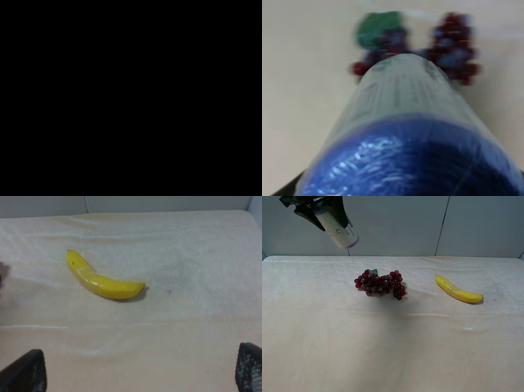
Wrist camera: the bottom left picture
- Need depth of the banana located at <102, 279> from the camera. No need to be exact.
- roughly 45 centimetres
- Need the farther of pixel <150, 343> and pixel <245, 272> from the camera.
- pixel <245, 272>
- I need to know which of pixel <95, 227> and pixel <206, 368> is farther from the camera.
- pixel <95, 227>
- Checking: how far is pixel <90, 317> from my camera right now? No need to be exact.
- roughly 43 centimetres
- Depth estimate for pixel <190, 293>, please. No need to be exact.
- roughly 46 centimetres
